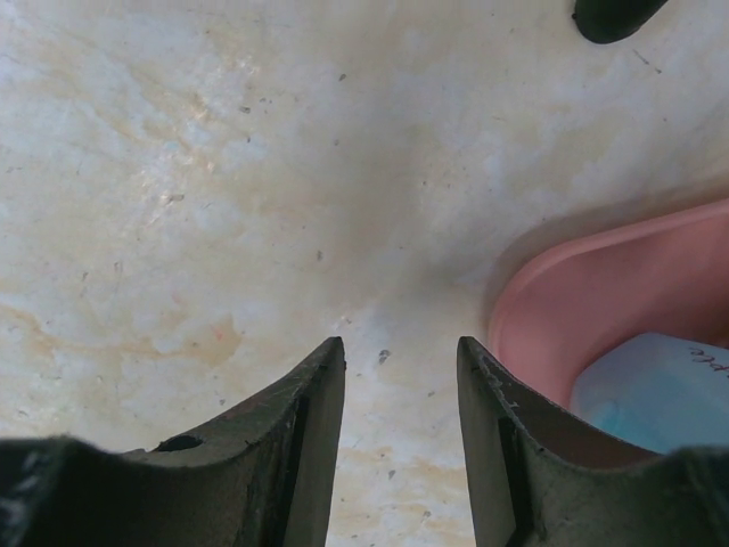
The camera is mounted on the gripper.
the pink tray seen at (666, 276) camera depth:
181 millimetres.
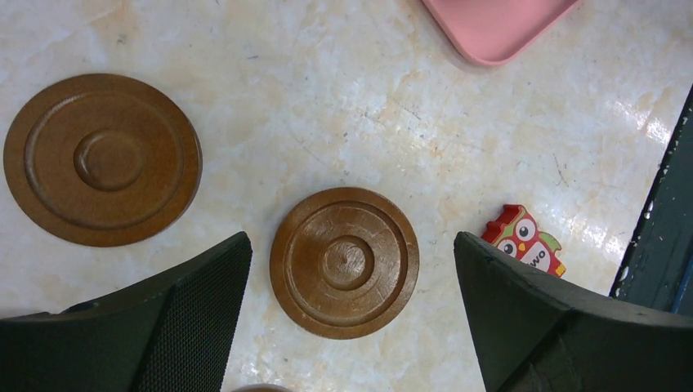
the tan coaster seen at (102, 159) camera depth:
223 millimetres.
